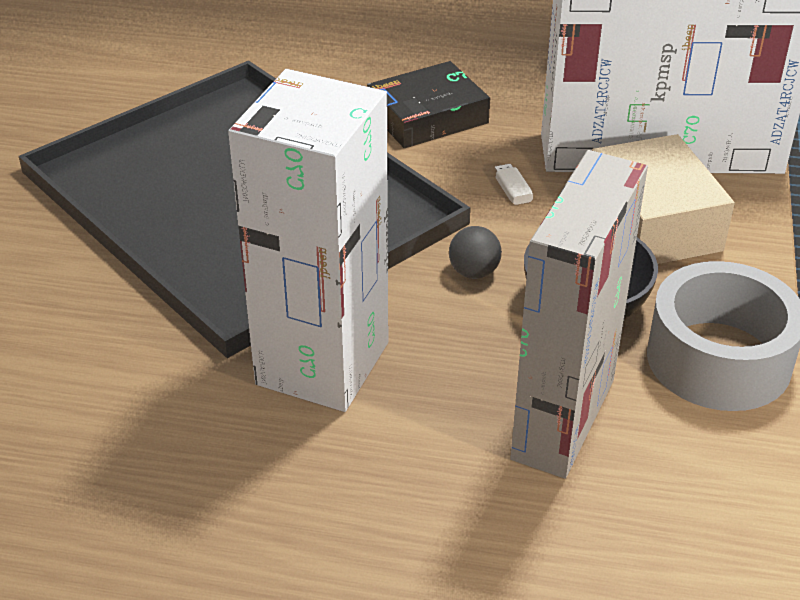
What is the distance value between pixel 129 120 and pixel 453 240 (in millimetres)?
338

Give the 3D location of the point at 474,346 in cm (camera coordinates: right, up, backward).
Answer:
(5.3, -3.3, -89.2)

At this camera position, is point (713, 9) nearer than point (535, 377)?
No

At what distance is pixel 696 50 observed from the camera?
974mm

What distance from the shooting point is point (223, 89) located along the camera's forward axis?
114.4 centimetres

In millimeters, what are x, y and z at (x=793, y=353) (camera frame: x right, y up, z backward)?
(261, -36, -832)

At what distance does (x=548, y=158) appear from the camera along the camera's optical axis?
1.043m

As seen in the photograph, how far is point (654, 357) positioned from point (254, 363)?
275 millimetres

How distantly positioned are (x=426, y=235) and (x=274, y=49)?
335 mm

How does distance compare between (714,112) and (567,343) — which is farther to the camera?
(714,112)

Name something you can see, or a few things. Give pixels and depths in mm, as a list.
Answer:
- ball (475,252): 921 mm

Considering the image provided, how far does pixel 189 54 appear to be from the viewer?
3.926 feet

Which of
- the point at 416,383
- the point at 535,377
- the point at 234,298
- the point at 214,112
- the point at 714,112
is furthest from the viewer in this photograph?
the point at 214,112

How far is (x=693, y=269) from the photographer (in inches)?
34.73

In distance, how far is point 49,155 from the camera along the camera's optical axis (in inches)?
41.57

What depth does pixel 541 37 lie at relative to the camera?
1222 millimetres

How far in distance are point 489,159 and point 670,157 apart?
0.523ft

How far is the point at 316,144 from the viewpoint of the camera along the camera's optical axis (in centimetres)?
71.3
